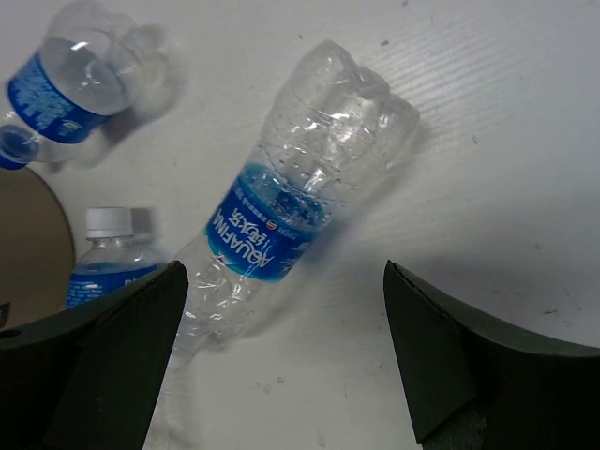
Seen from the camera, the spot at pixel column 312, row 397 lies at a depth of 266 mm.
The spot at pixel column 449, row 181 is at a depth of 206 mm.
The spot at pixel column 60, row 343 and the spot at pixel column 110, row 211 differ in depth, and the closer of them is the spot at pixel column 60, row 343.
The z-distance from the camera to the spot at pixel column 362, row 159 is 176 mm.
